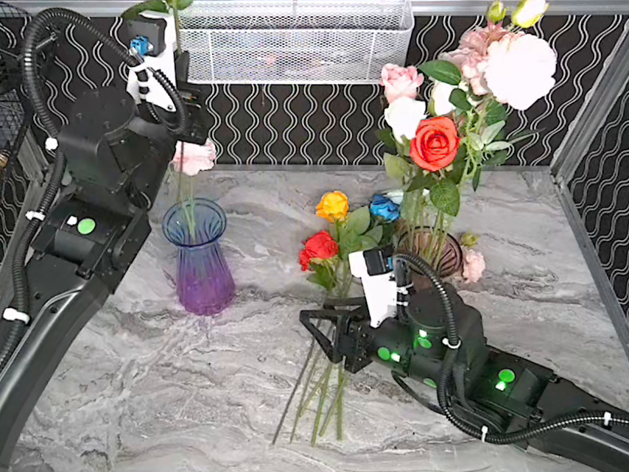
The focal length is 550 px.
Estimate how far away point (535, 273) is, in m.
1.054
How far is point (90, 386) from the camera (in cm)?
91.3
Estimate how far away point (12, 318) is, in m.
0.445
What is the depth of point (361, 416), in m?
0.881
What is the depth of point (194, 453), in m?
0.847
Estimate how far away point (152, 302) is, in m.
1.013
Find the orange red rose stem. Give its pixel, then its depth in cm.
(435, 142), 63.6 cm
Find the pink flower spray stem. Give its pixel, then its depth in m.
(445, 121), 0.635 m
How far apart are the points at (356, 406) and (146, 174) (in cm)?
56.5
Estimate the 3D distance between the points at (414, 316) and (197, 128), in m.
0.298
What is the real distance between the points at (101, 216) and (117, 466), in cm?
51.2
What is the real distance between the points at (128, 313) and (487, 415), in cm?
65.0
